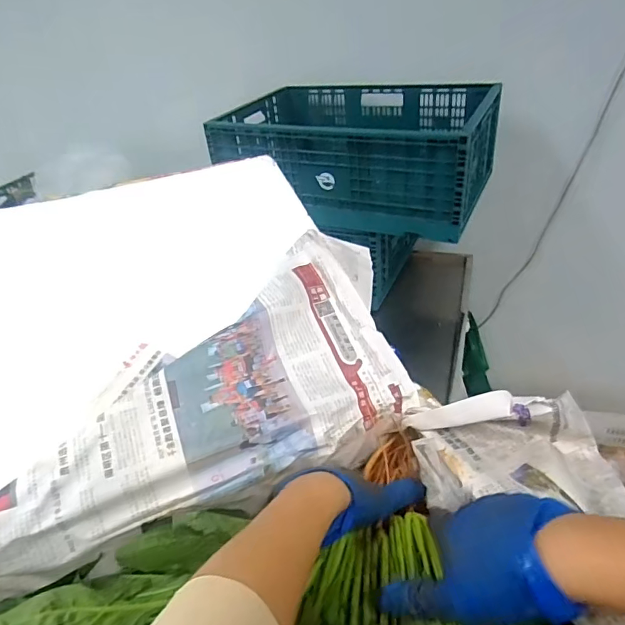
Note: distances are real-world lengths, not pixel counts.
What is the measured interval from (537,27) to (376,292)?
0.872 metres

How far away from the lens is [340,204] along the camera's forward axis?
1051mm

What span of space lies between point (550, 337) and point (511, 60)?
3.342 ft

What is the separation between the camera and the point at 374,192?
1.004 m

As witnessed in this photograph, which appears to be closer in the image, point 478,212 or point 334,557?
point 334,557

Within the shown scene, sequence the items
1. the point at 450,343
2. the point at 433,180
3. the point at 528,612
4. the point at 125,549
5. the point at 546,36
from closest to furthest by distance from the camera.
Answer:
the point at 528,612
the point at 125,549
the point at 433,180
the point at 450,343
the point at 546,36

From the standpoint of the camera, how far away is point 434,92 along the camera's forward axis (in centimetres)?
119.4

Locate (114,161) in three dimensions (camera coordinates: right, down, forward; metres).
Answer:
(-0.624, -0.474, 1.481)

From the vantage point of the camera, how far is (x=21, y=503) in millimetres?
386

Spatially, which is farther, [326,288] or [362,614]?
[326,288]

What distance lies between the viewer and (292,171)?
1.088 m

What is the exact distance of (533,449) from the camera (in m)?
0.399

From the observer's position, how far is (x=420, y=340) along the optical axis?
1.091 m

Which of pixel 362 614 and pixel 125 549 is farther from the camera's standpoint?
pixel 125 549

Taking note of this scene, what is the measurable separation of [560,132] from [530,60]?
225 millimetres

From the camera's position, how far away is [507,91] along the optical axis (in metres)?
1.434

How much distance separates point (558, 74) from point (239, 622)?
1.527 meters

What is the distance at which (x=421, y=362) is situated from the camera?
1035mm

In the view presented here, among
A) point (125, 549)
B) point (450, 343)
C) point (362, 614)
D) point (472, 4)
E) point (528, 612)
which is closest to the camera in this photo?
point (528, 612)

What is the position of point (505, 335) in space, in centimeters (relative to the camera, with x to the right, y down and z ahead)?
(83.1, 9.8, 202.3)

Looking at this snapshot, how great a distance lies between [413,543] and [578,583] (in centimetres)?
15.5

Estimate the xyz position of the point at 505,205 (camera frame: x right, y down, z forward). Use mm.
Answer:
(641, -356, 1559)

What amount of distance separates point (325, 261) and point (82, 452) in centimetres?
31.7
